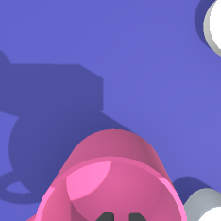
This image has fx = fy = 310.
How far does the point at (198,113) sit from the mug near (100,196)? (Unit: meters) Approximately 0.116 m.
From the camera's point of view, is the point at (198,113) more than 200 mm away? Yes.
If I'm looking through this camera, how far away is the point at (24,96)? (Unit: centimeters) Approximately 28.2 cm.
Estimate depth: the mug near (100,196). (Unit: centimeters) Approximately 28.5 cm.
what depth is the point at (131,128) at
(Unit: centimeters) Approximately 28.2 cm.
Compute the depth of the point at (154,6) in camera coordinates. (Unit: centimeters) Approximately 26.9 cm.
